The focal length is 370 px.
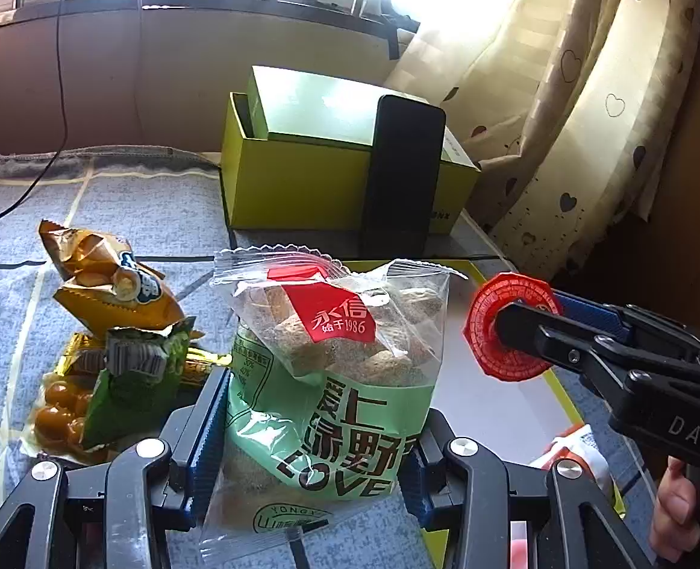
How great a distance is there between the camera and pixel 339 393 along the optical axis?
0.270 ft

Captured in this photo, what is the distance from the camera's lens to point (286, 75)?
0.364 metres

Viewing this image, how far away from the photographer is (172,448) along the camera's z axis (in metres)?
0.073

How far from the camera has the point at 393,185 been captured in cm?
34.8

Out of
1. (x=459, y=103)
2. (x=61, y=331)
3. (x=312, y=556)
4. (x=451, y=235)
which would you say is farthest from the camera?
(x=459, y=103)

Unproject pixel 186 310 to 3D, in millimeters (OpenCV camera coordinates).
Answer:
(-120, 20, 254)

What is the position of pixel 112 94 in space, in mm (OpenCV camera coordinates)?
(-352, -295, 425)

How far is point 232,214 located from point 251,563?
0.958ft

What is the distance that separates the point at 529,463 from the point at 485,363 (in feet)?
0.482

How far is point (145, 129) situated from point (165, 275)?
37.1cm

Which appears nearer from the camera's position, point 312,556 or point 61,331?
point 312,556

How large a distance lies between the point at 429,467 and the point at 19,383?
245 mm

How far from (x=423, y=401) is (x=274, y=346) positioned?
1.49 inches

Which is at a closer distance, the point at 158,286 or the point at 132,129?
the point at 158,286

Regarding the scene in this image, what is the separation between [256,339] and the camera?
90 millimetres

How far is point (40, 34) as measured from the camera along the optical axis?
0.301 meters

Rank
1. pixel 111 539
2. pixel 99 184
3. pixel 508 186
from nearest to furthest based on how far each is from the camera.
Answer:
pixel 111 539 < pixel 99 184 < pixel 508 186

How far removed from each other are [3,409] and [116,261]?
5.03 inches

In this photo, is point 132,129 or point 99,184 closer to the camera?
point 99,184

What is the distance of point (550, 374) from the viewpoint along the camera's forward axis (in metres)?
0.271

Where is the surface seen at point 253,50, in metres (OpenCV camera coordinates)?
(-0.135, -0.357, 0.469)

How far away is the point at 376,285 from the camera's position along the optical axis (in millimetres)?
95

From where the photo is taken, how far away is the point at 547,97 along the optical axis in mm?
443
